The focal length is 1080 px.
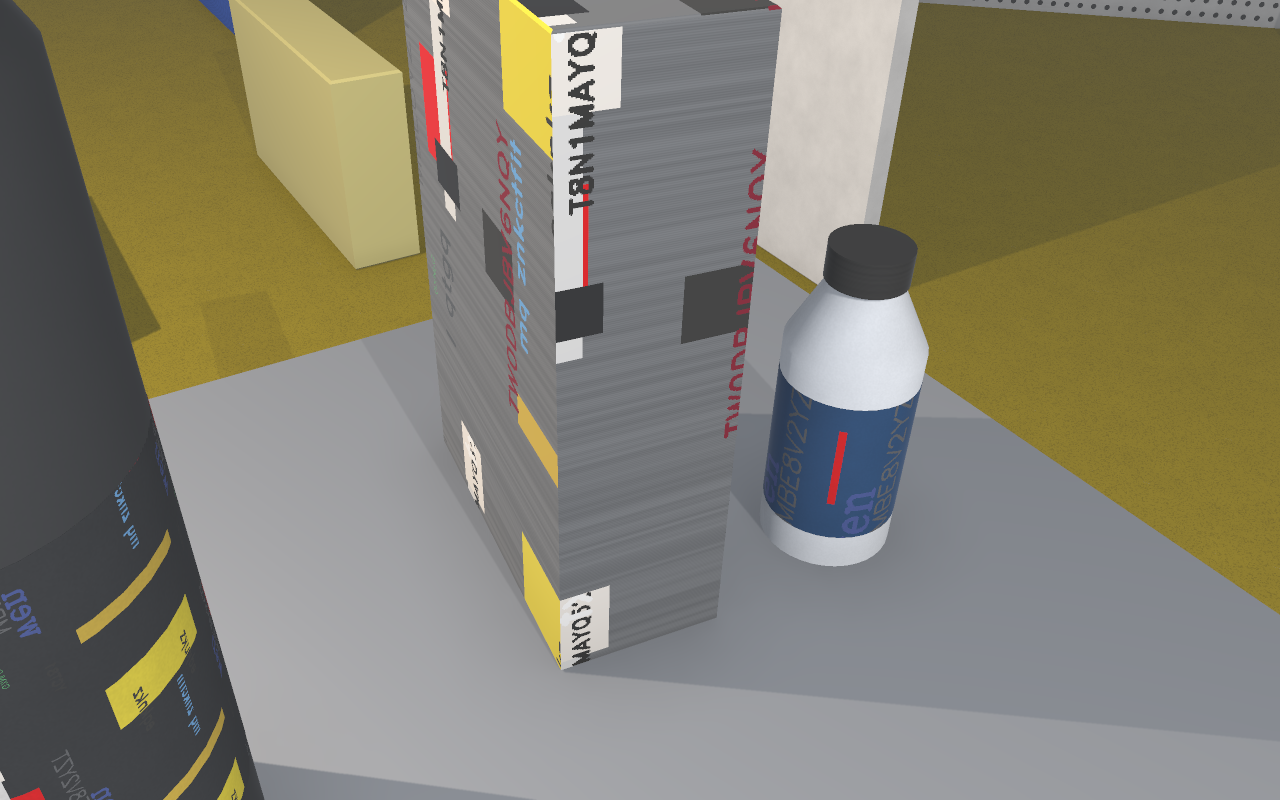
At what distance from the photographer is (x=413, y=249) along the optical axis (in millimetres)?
1861

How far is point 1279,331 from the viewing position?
5.772 feet

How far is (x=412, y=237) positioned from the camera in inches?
72.73

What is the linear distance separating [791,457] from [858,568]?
0.183 ft

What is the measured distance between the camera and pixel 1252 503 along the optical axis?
1406 mm

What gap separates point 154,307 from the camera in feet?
5.599

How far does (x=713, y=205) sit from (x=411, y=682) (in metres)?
0.192

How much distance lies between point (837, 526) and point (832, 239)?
109 mm

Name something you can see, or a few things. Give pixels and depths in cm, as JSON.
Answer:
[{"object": "box", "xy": [594, 288], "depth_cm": 28.7}]

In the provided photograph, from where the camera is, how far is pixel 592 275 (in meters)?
0.284

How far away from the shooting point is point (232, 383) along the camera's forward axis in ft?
1.642

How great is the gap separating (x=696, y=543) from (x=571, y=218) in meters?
0.136

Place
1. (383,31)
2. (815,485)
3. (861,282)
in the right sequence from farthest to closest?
(383,31), (815,485), (861,282)

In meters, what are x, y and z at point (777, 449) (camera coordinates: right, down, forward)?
(0.052, 0.019, 0.403)

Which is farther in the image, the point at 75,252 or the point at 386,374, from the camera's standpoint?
the point at 386,374

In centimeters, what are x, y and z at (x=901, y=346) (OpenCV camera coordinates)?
(8.9, -1.8, 36.6)

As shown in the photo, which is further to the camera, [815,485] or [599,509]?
[815,485]

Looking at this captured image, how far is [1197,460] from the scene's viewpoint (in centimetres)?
147.6
